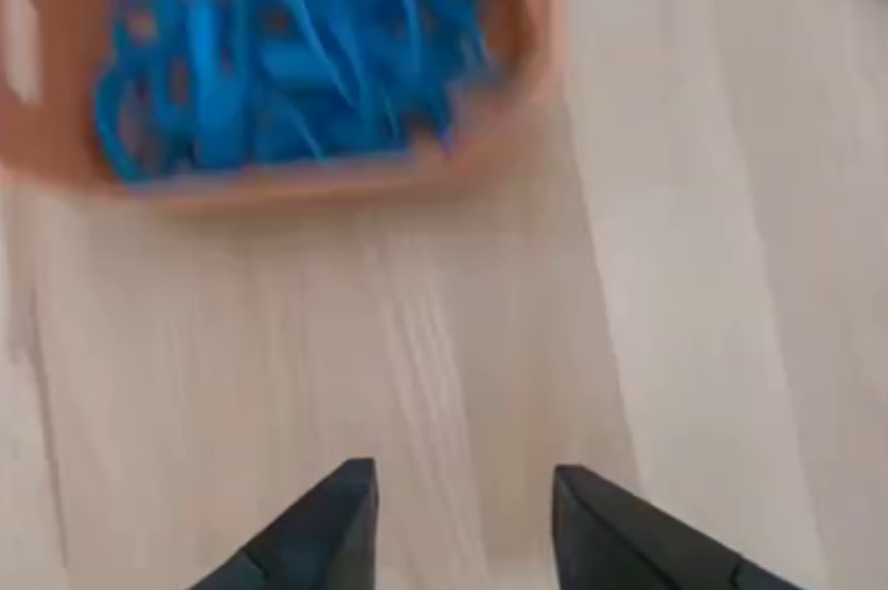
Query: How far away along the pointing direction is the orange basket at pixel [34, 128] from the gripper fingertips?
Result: 0.124 meters.
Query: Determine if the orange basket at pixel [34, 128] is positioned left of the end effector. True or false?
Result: True.
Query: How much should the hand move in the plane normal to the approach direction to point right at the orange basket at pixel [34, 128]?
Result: Left: 0.118 meters and up: 0.046 meters.
